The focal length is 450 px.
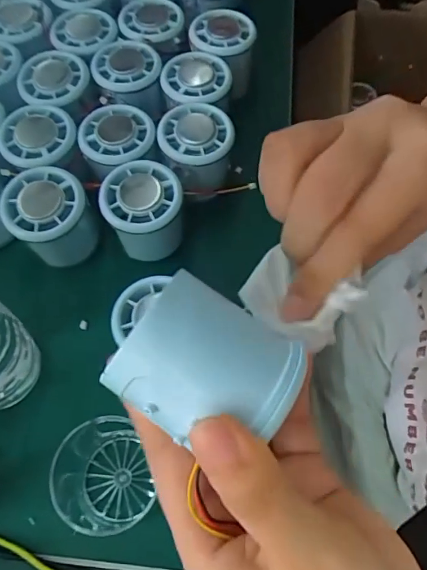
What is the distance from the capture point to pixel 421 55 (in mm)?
644

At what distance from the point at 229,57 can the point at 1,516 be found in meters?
0.380

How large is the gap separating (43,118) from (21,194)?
2.95 inches

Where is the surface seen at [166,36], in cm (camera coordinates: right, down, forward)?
(-4.1, -21.5, 39.4)

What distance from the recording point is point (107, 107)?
1.153ft

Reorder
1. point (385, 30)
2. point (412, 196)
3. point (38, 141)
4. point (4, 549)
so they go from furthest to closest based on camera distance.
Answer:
point (385, 30)
point (38, 141)
point (4, 549)
point (412, 196)

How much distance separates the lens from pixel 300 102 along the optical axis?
0.739m

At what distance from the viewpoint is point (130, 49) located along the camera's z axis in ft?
1.245

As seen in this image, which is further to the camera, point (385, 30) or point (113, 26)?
point (385, 30)

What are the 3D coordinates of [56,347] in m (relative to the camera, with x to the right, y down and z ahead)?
(-0.113, 0.045, 0.320)

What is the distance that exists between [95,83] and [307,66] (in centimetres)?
44.2

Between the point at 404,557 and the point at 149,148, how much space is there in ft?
0.952

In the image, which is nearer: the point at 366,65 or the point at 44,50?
the point at 44,50

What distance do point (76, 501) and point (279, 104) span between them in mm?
598

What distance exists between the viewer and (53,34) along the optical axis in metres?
0.393

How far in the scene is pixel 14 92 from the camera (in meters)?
0.358

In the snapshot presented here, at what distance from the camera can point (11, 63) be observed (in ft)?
1.226

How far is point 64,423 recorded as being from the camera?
0.305 metres

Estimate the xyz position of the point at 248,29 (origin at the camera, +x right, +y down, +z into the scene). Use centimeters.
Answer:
(3.0, -22.1, 39.4)

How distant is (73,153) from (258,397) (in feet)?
0.855

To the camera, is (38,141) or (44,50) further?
(44,50)

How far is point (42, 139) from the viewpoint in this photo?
0.336 m

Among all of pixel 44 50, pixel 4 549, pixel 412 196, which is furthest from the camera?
pixel 44 50
